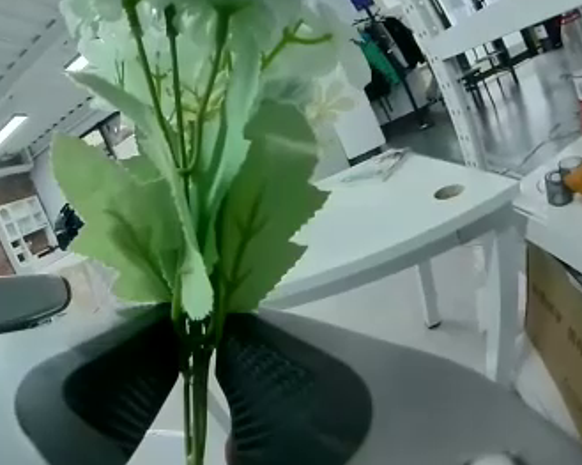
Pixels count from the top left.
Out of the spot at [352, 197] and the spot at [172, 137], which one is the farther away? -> I think the spot at [352, 197].
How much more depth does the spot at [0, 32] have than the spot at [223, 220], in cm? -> It's 87.5 cm farther away.
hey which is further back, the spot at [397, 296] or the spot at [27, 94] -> Probably the spot at [27, 94].
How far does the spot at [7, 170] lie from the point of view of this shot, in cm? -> I'd estimate 287.3 cm.
